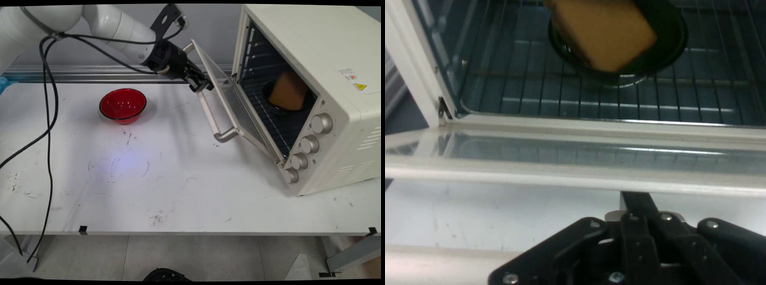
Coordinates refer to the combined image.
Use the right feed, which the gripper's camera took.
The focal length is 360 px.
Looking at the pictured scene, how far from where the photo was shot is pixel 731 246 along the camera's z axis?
0.419 ft

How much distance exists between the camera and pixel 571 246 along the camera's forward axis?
0.118 m

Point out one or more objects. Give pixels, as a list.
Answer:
- wire rack (623, 98)
- block (604, 29)
- black dish (671, 41)

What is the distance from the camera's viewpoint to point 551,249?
0.116 m

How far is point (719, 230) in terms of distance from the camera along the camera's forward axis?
13.1 centimetres
